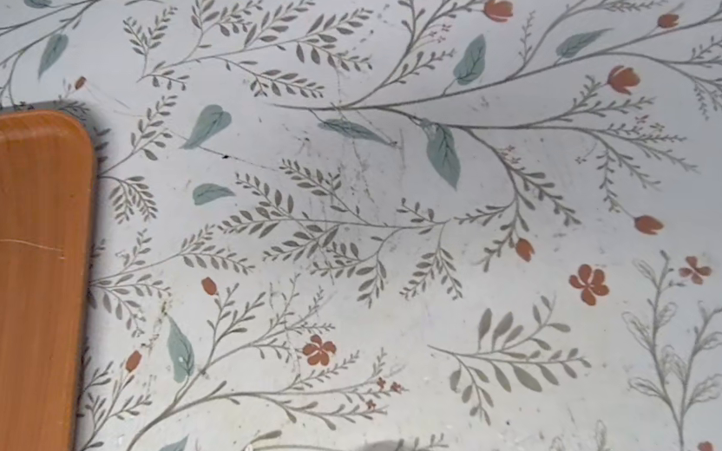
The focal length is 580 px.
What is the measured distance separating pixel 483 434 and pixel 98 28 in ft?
0.99

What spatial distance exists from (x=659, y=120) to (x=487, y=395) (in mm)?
152

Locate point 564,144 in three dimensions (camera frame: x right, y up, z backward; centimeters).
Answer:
(9.9, 3.8, -29.9)

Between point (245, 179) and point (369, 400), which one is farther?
point (245, 179)

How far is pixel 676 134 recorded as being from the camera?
0.30 metres

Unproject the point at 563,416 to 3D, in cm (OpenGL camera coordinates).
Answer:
(8.5, -7.6, -25.9)

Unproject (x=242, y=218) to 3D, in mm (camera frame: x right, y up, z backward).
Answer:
(-63, 4, -297)

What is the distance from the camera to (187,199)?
301 millimetres

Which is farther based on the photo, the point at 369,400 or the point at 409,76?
the point at 409,76

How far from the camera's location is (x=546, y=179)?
0.29 metres

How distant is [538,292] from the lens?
0.904 ft

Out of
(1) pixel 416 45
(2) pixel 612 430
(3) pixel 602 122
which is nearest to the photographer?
(2) pixel 612 430

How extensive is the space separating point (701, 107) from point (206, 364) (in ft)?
0.87

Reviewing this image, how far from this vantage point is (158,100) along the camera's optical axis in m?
0.32

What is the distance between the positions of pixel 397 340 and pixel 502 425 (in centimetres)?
5.5

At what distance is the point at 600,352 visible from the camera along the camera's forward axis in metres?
0.27

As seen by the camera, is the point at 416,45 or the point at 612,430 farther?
the point at 416,45

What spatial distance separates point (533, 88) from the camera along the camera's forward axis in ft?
1.02

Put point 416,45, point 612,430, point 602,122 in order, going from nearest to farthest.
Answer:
point 612,430 < point 602,122 < point 416,45

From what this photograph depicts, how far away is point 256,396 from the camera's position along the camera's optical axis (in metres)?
0.27

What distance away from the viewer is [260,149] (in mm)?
308

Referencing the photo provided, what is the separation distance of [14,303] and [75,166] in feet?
0.24

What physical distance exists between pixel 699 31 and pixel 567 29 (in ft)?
0.21
